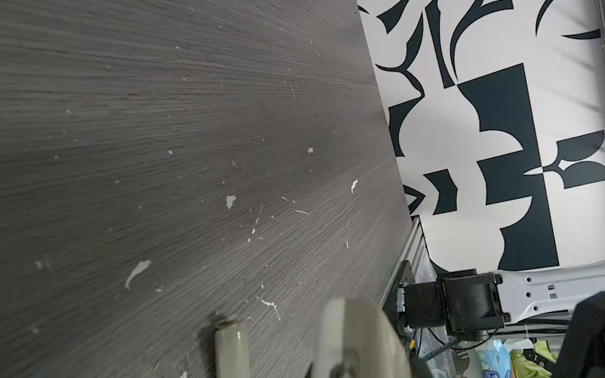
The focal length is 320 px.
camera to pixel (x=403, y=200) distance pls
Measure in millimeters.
Around 664 millimeters.

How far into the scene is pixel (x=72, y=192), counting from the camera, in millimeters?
Around 161 millimeters.

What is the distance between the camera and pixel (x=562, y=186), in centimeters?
Around 58.5 centimeters.

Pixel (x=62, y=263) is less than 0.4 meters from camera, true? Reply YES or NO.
YES.

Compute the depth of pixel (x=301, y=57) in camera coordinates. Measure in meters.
Around 0.383 meters.

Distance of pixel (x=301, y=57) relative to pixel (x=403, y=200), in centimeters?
Around 39.3 centimeters.

